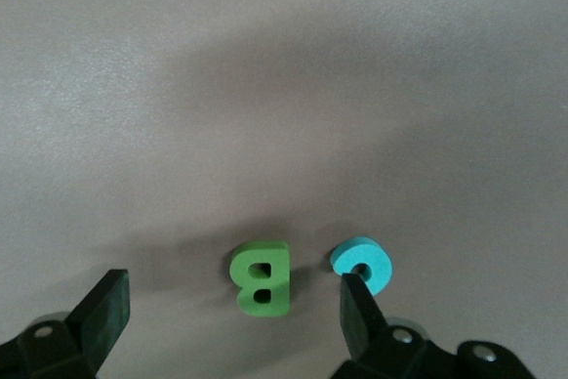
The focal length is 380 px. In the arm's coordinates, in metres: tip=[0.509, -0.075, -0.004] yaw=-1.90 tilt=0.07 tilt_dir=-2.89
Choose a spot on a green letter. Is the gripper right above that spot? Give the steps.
Green letter: pixel (261, 262)
Spot straight below the gripper: (235, 291)
Offset right in the picture ≈ 0.011 m
Offset up in the picture ≈ 0.013 m
Picture right, in the arm's axes = (cos(yaw), sin(yaw)) = (cos(-1.90), sin(-1.90)) = (-0.323, -0.946)
Picture up, in the arm's axes = (-sin(yaw), cos(yaw)) = (0.946, -0.323)
Move = offset right × picture right + offset up × picture up = 0.011 × (-0.323, -0.946) + 0.013 × (0.946, -0.323) = (0.009, -0.015) m
Goal = tip + move = (0.509, -0.075) + (0.009, -0.015) = (0.518, -0.090) m
Length of the move = √(0.009² + (-0.015)²) = 0.017 m
Lined up (within 0.02 m)? 0.017 < 0.02, so yes
